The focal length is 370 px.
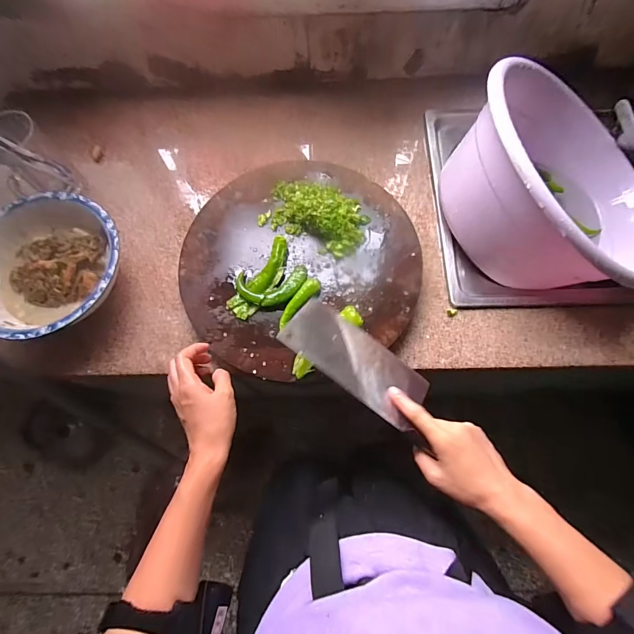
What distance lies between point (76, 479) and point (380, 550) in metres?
1.15

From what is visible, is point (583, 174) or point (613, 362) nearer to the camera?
point (613, 362)

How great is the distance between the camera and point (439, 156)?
661 millimetres

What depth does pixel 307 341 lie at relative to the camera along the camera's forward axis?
17.72 inches

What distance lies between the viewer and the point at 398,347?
54.8 centimetres

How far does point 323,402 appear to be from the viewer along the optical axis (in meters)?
0.89

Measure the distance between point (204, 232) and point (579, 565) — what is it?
0.60 meters

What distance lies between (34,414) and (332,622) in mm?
1198

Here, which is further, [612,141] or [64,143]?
[64,143]

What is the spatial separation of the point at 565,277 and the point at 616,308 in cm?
9.4

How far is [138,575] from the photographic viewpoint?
33.3 cm

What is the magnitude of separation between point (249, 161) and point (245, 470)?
687 mm

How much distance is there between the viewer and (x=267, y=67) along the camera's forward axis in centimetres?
69.0

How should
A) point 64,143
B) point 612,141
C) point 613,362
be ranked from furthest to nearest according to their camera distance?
point 64,143 > point 612,141 > point 613,362

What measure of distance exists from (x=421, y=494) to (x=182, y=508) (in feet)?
0.87

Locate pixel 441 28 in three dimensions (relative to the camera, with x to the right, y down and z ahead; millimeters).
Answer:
(213, -492, 624)

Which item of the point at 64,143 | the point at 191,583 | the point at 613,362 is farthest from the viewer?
the point at 64,143

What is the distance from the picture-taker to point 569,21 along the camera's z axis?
23.84 inches

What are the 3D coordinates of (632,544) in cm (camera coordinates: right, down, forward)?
(94.7, 68.2, 109.7)

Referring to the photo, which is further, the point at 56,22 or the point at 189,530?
the point at 56,22

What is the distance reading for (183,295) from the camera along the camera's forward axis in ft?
1.78

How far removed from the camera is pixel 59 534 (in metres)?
1.10

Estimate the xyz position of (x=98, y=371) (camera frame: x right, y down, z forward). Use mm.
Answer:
(-323, 81, 541)
